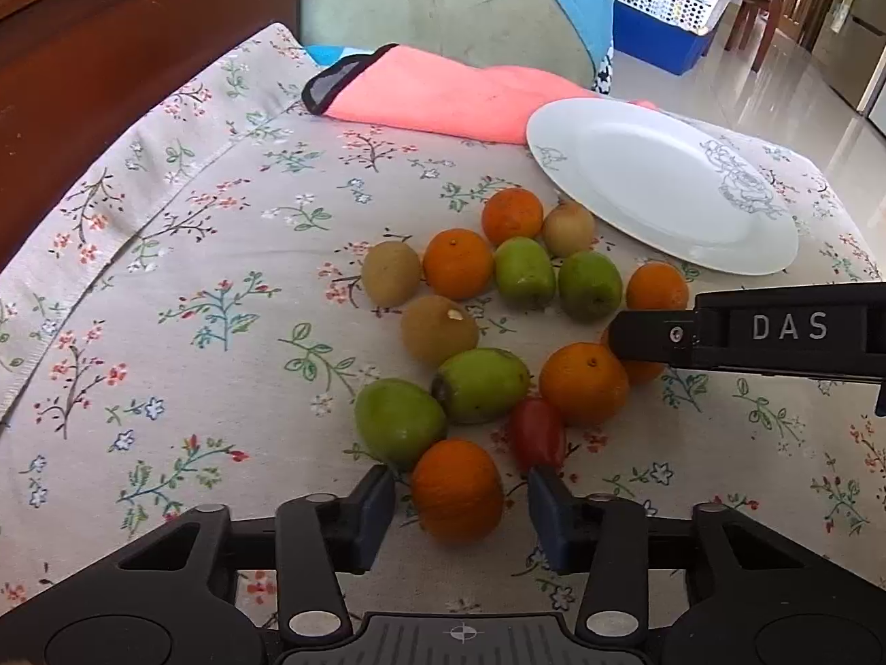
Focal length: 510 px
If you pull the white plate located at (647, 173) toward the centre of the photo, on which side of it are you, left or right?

left

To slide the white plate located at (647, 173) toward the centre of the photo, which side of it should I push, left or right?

right

